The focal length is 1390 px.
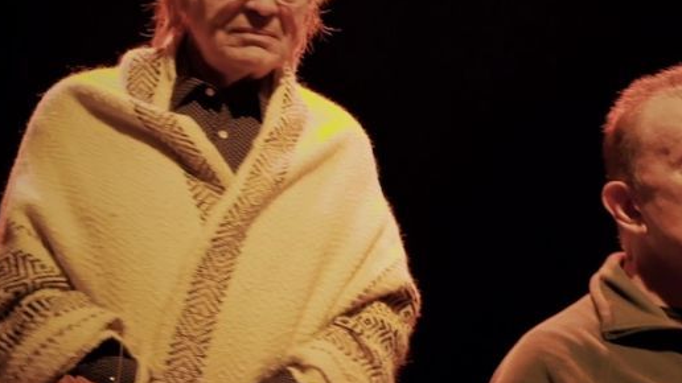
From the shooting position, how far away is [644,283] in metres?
2.63

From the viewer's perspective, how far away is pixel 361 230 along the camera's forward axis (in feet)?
7.75

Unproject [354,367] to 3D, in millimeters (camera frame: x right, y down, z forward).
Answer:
(22, 283, 2238)

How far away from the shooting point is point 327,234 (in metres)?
2.33

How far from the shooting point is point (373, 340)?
228 cm

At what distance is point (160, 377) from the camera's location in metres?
2.20

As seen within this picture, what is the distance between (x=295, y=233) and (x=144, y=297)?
0.26 m

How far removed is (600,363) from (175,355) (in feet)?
2.46

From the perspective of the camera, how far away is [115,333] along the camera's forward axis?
2187mm

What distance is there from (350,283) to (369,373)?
0.16 m

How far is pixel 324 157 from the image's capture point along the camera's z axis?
238 cm

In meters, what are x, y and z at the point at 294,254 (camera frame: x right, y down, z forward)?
(-0.08, 0.10, 2.29)

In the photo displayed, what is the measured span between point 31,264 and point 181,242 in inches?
9.0

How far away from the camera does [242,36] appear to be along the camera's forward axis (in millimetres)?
2372

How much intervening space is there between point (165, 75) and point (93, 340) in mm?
489

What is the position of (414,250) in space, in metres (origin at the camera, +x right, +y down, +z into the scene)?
(0.20, 0.16, 3.85)

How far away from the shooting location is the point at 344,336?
227 cm
